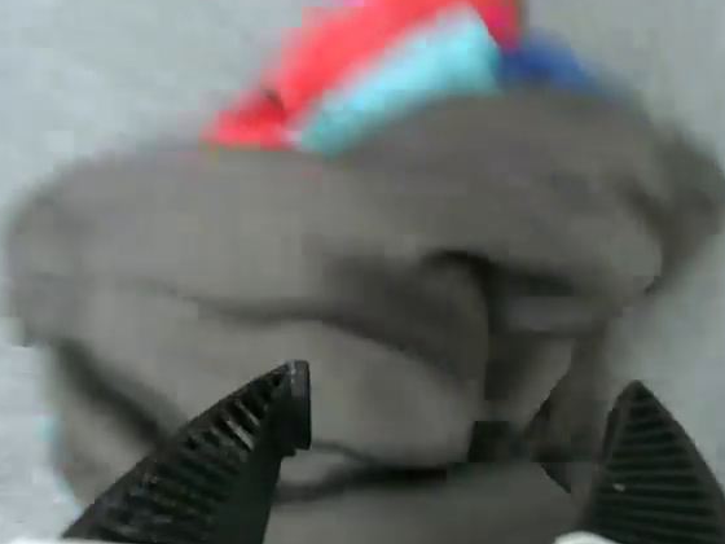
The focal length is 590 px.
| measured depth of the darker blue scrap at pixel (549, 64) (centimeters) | 24 |
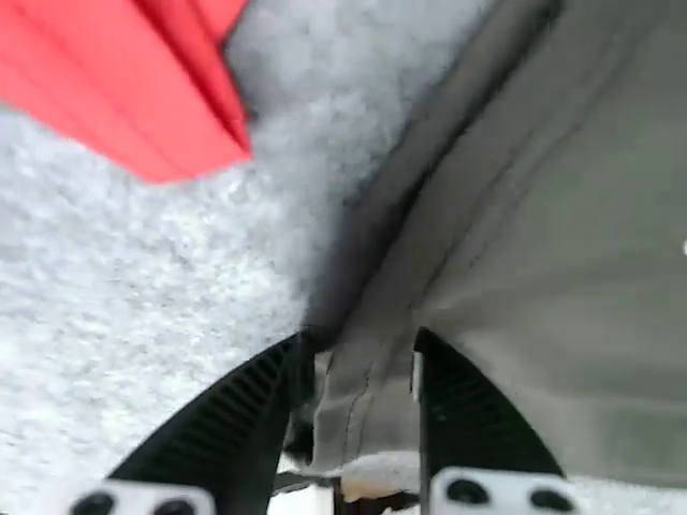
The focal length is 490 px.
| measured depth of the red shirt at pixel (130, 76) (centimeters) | 7 |
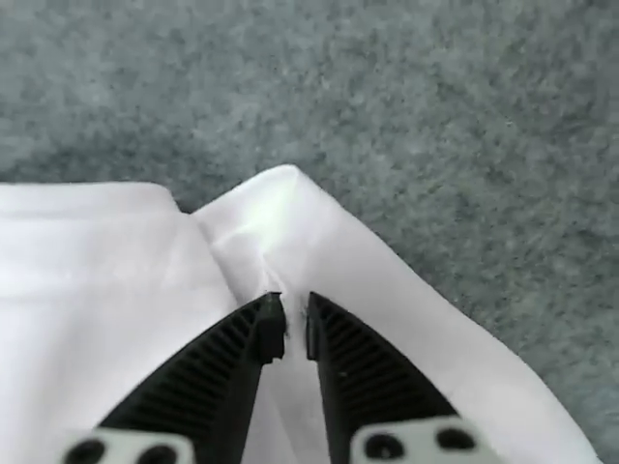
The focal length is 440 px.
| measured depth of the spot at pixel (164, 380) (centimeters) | 9 |
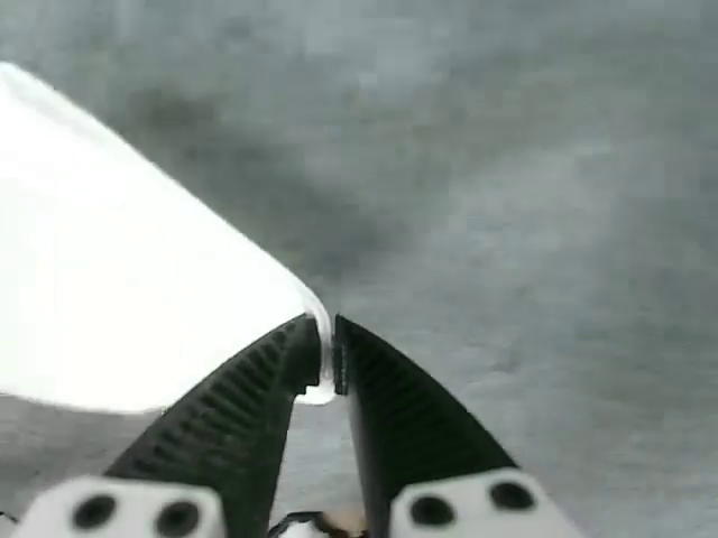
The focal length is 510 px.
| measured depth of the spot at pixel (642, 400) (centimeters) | 21 |
